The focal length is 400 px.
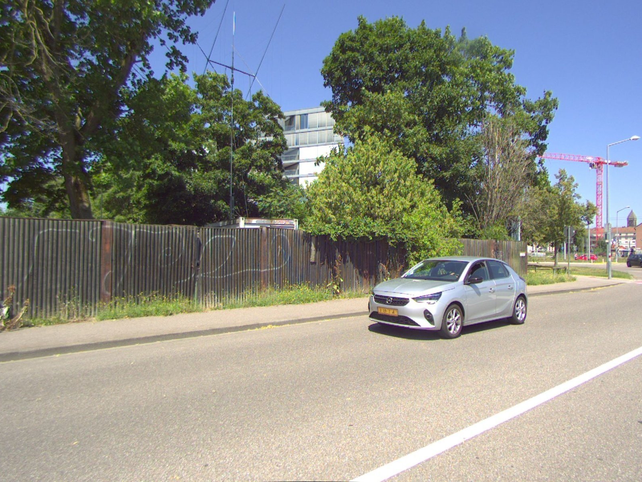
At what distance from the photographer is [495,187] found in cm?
2294

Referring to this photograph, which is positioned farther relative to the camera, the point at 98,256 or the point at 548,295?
the point at 548,295

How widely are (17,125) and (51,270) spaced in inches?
373

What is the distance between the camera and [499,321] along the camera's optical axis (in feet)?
27.8

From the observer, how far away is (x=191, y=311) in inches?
355

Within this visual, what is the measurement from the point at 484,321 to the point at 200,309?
6.47 metres

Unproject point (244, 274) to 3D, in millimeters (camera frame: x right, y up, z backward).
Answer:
(-2098, -862, -10688)

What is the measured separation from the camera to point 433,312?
7373 millimetres

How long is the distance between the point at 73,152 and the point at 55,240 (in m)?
9.63

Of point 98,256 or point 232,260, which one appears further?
point 232,260

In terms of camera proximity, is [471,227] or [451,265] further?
[471,227]

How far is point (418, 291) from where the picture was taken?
7.69 m

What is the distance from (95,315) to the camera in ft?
26.7

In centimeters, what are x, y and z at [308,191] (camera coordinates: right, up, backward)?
(-57, 208, -1732)

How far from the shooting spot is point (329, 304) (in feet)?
34.0

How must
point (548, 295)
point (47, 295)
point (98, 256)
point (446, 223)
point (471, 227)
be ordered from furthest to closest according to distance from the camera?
point (471, 227) → point (446, 223) → point (548, 295) → point (98, 256) → point (47, 295)

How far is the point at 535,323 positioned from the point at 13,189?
831 inches

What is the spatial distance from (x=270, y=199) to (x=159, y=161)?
7.93 meters

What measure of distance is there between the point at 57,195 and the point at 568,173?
3918 centimetres

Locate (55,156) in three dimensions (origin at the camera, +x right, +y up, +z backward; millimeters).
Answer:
(-11013, 3380, -16196)

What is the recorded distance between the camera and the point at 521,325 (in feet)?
26.6

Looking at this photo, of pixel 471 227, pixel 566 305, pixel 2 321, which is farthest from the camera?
pixel 471 227

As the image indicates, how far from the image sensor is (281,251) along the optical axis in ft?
37.6
